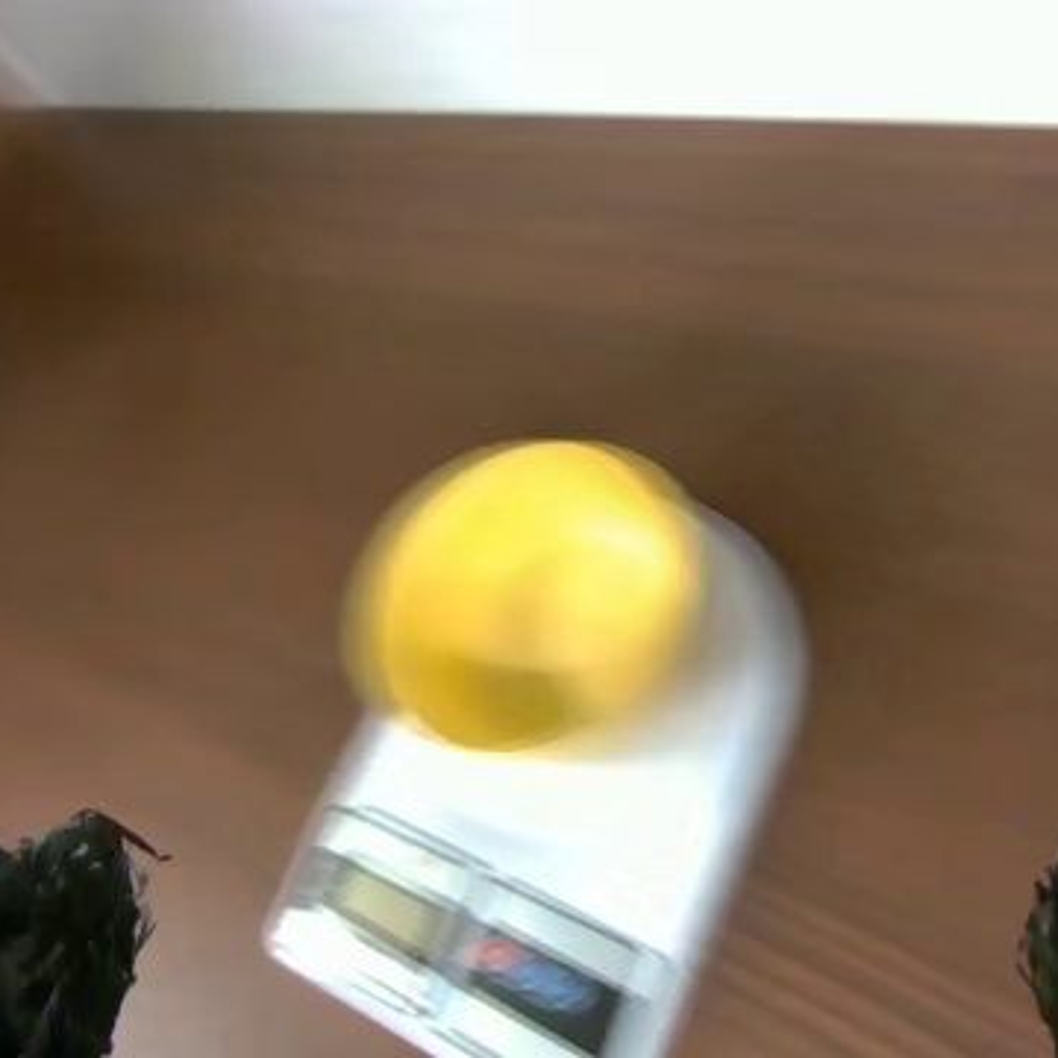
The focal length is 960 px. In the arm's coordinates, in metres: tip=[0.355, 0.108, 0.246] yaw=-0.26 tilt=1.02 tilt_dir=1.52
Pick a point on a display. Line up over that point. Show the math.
Display: at (407, 921)
Going straight down, the gripper lands at: (858, 1045)
Gap right in the image ≈ -0.155 m
Gap up in the image ≈ 0.043 m
Image right, in the arm's axes = (cos(yaw), sin(yaw)) = (cos(-0.26), sin(-0.26)) = (0.966, -0.257)
Image up, in the arm's axes = (-sin(yaw), cos(yaw)) = (0.257, 0.966)
Move = gap right × image right + gap up × image up = -0.155 × (0.966, -0.257) + 0.043 × (0.257, 0.966) = (-0.139, 0.081) m
Target = tip + move = (0.355, 0.108) + (-0.139, 0.081) = (0.216, 0.189) m
Distance to move = √((-0.139)² + 0.081²) = 0.161 m
Lined up before the move (within 0.02 m)? 0.161 ≥ 0.02, so no
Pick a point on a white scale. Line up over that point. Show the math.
White scale: at (504, 894)
Going straight down, the gripper lands at: (858, 1045)
Gap right in the image ≈ -0.115 m
Gap up in the image ≈ 0.049 m
Image right, in the arm's axes = (cos(yaw), sin(yaw)) = (cos(-0.26), sin(-0.26)) = (0.966, -0.257)
Image up, in the arm's axes = (-sin(yaw), cos(yaw)) = (0.257, 0.966)
Move = gap right × image right + gap up × image up = -0.115 × (0.966, -0.257) + 0.049 × (0.257, 0.966) = (-0.098, 0.077) m
Target = tip + move = (0.355, 0.108) + (-0.098, 0.077) = (0.257, 0.185) m
Distance to move = √((-0.098)² + 0.077²) = 0.125 m
Lined up before the move (within 0.02 m)? 0.125 ≥ 0.02, so no
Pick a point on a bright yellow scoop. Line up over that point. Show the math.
Bright yellow scoop: at (530, 589)
Going straight down, the gripper lands at: (858, 1045)
Gap right in the image ≈ -0.100 m
Gap up in the image ≈ 0.157 m
Image right, in the arm's axes = (cos(yaw), sin(yaw)) = (cos(-0.26), sin(-0.26)) = (0.966, -0.257)
Image up, in the arm's axes = (-sin(yaw), cos(yaw)) = (0.257, 0.966)
Move = gap right × image right + gap up × image up = -0.100 × (0.966, -0.257) + 0.157 × (0.257, 0.966) = (-0.056, 0.177) m
Target = tip + move = (0.355, 0.108) + (-0.056, 0.177) = (0.299, 0.285) m
Distance to move = √((-0.056)² + 0.177²) = 0.186 m
Lined up before the move (within 0.02 m)? 0.186 ≥ 0.02, so no
